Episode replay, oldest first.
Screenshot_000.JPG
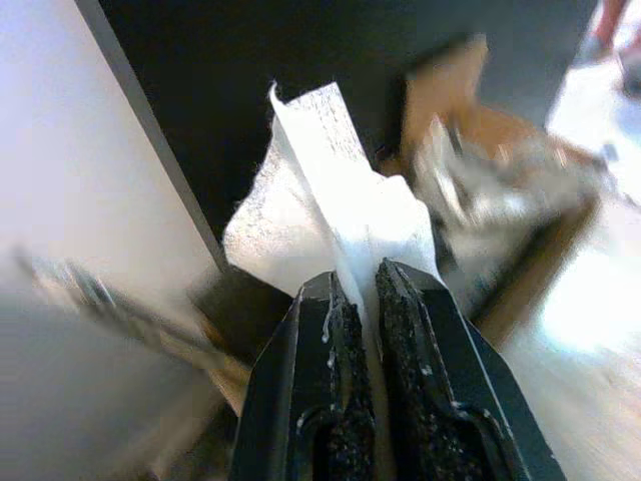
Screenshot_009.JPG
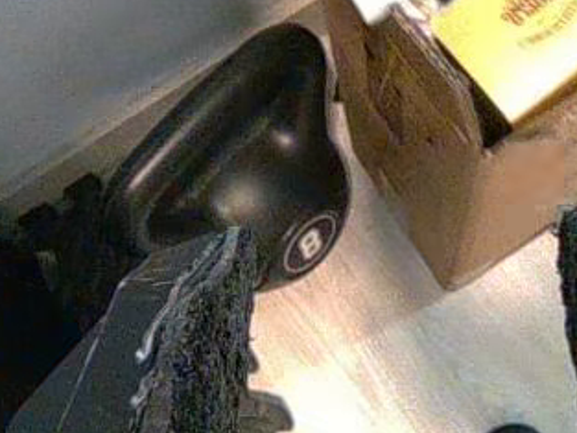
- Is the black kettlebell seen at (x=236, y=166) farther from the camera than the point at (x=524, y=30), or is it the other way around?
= black kettlebell seen at (x=236, y=166)
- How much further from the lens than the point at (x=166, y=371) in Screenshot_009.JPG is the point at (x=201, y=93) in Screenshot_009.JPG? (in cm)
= 48.5
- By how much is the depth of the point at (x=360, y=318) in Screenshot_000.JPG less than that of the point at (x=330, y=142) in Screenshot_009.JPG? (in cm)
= 55.0
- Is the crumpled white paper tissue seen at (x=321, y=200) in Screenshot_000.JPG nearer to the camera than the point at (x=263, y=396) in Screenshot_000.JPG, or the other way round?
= point at (x=263, y=396) in Screenshot_000.JPG
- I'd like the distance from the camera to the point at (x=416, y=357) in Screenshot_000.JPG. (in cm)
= 6.5
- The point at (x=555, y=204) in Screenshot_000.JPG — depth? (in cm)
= 41.9
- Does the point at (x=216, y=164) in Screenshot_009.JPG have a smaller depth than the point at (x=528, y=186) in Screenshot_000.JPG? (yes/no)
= no
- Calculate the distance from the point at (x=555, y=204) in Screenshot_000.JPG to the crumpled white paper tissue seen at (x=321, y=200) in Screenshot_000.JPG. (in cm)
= 40.0
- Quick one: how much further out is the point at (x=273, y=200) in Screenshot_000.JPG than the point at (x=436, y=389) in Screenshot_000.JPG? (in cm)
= 5.6
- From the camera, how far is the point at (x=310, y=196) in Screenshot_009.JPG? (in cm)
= 63.6
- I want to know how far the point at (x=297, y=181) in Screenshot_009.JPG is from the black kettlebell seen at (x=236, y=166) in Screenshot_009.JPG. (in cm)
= 5.4
